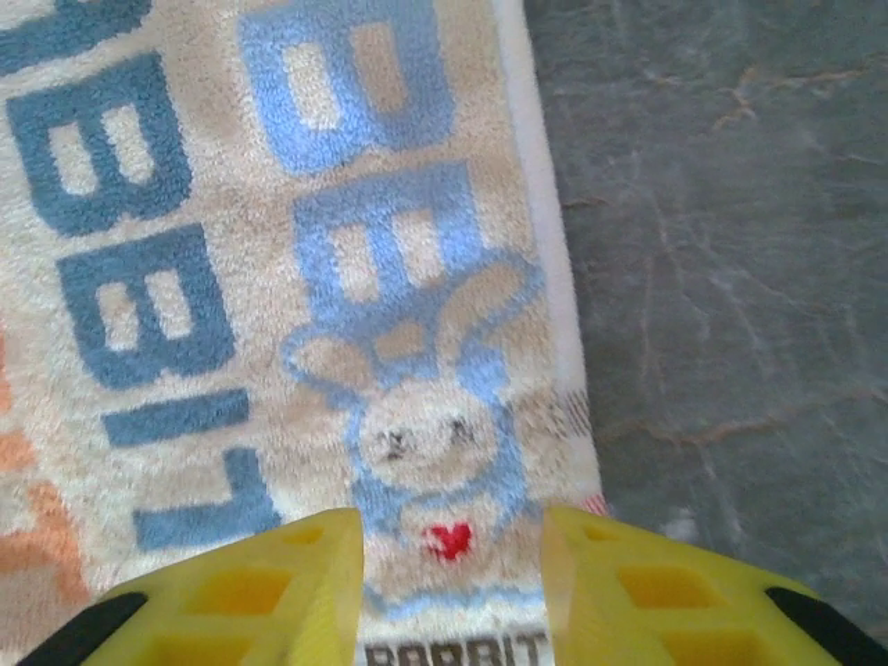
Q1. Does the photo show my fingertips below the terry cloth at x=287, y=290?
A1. yes

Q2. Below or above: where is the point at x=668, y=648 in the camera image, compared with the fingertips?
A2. below

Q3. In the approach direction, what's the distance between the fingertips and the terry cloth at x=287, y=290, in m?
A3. about 0.048m

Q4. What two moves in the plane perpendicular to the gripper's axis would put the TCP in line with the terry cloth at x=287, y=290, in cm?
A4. 3.8cm to the left, 2.5cm up

